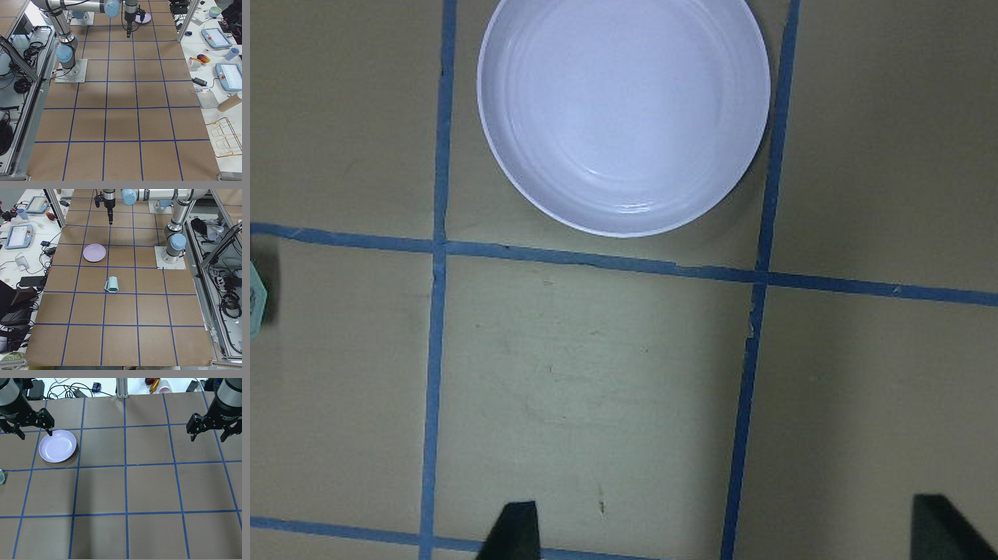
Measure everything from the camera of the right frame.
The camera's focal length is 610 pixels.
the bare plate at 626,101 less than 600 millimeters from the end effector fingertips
Yes.
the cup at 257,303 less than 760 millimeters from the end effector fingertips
Yes.
